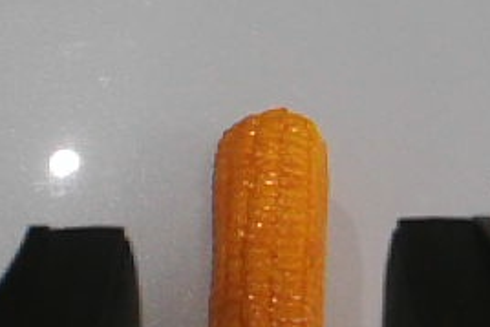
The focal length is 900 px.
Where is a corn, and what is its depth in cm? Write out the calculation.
Pixel: (271, 179)
Edges: (210, 305), (322, 308)
Apparent span = √((322 − 210)² + (308 − 305)²) = 112 px
Physical span ≈ 3.8 cm
Depth = focal length × physical span / apparent span = 900 × 3.8 / 112 = 30.5 cm
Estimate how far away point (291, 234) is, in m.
0.31
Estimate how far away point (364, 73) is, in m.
0.40
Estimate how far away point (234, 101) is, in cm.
39.5
